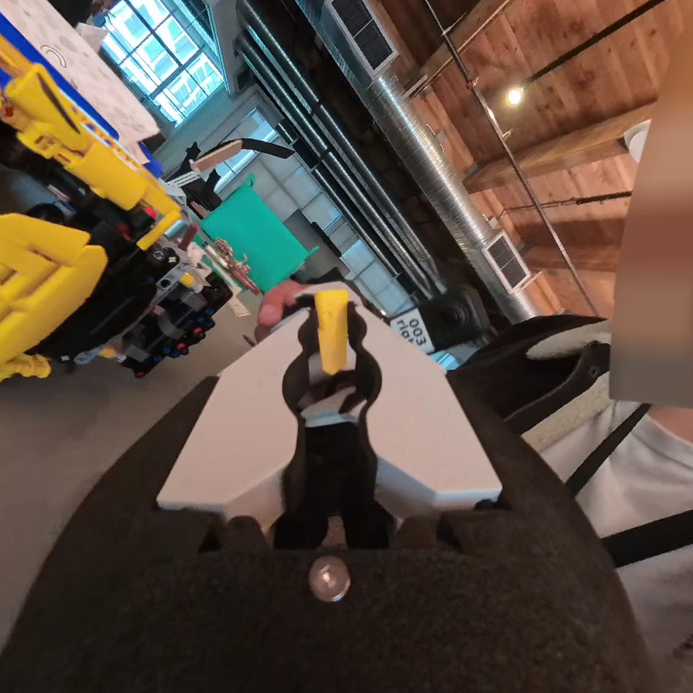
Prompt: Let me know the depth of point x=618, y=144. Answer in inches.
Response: The camera is 94.1 inches from point x=618, y=144.

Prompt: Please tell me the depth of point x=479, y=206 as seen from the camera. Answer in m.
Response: Somewhere near 4.419 metres.

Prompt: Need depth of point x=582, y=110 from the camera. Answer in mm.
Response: That's 2804 millimetres.

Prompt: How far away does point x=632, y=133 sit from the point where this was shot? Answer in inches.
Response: 86.8 inches.

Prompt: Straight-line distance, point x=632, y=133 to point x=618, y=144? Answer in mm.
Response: Somewhere around 199 millimetres.

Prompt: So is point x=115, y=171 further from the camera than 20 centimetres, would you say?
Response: No

